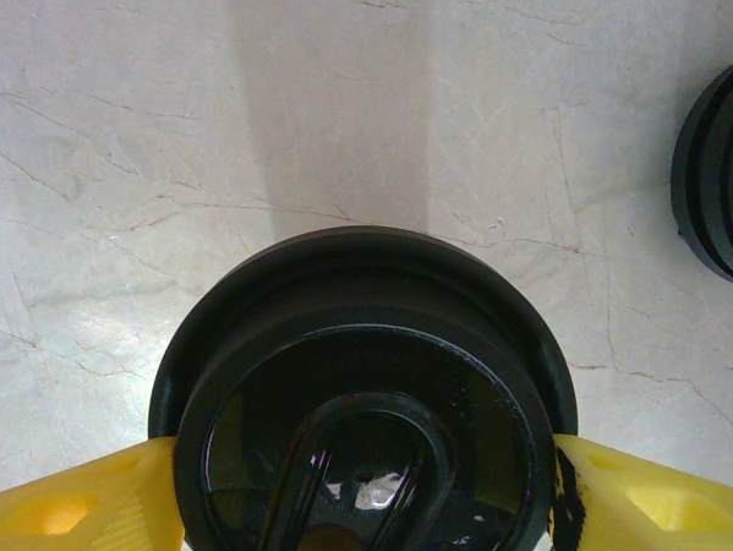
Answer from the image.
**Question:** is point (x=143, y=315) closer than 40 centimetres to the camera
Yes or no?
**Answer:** Yes.

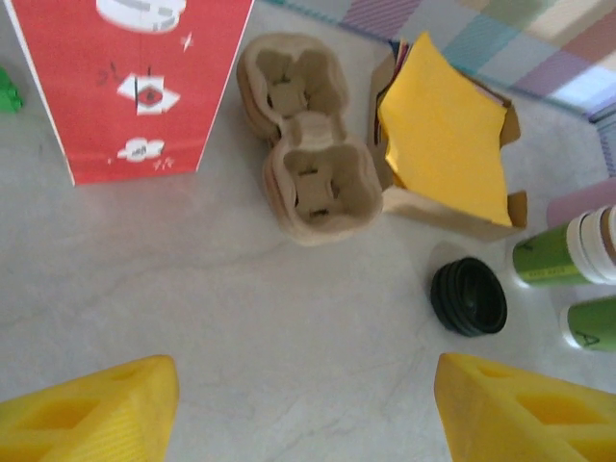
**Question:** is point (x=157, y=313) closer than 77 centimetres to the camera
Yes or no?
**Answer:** Yes.

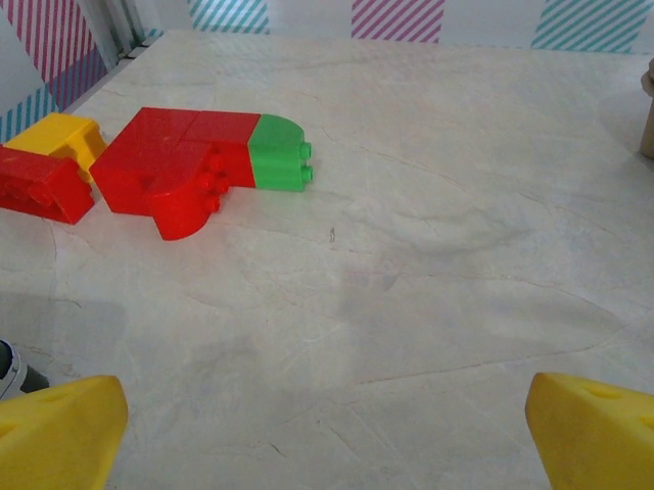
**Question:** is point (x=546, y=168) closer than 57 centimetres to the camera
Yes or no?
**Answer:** Yes.

